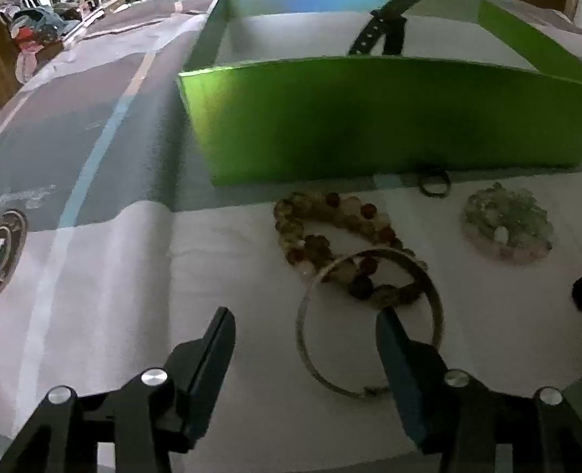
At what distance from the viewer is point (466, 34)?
0.270m

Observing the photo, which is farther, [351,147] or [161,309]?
[351,147]

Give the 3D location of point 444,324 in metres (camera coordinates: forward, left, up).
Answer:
(0.132, -0.067, -0.039)

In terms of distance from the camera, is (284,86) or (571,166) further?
(571,166)

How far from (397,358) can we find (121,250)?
0.140 m

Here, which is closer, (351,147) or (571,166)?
(351,147)

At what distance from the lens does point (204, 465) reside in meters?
0.102

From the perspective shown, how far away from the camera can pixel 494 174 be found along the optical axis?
18.6 centimetres

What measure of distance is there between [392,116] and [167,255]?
132 mm

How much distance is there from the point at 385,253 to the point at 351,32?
0.243 m

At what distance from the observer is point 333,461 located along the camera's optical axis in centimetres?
10.3

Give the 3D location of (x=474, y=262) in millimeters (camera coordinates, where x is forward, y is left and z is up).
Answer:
(149, -91, -13)

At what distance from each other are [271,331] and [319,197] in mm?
72

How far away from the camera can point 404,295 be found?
5.54 inches

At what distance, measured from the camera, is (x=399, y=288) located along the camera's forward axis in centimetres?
14.3

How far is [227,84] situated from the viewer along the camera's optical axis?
0.437ft

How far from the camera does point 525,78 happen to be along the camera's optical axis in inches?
5.17
